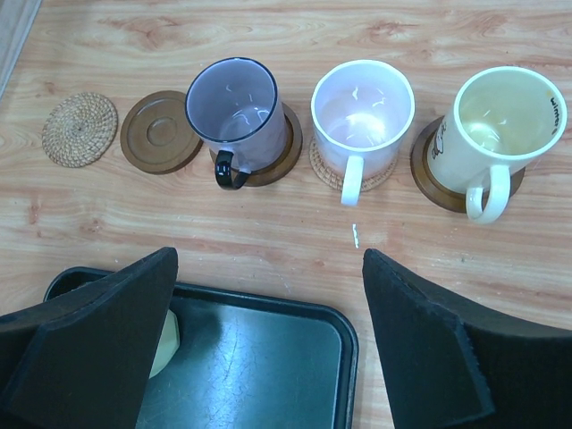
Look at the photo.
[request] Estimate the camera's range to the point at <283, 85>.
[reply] 42.6 cm
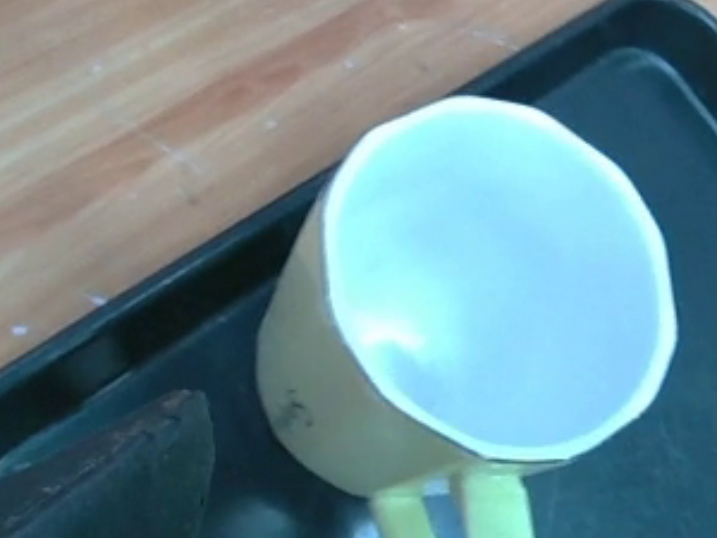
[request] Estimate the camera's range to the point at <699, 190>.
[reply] 36.7 cm
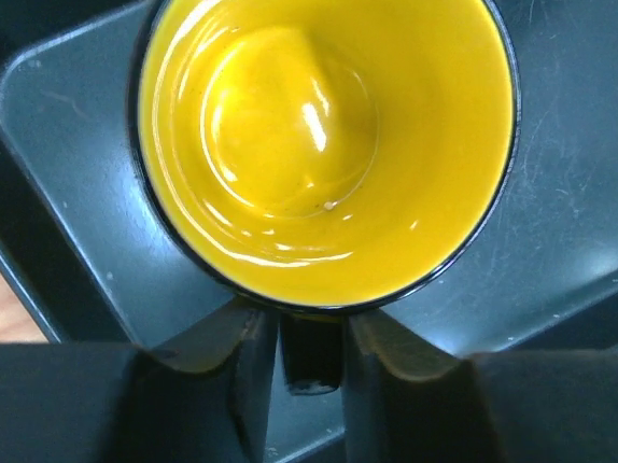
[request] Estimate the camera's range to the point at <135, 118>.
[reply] 9.0 cm
